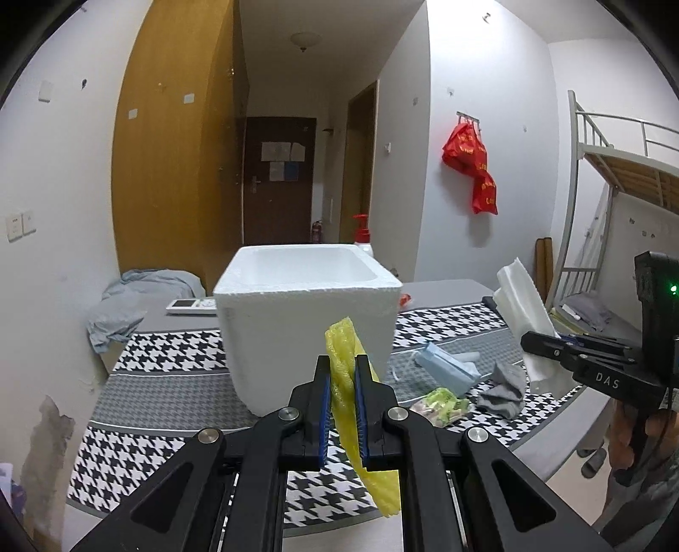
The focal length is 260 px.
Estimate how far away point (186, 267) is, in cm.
130.8
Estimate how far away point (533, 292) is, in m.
0.191
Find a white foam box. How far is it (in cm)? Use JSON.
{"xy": [279, 297], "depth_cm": 21.8}
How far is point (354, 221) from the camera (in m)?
2.962
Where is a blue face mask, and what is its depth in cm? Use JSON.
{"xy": [458, 376], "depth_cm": 30.8}
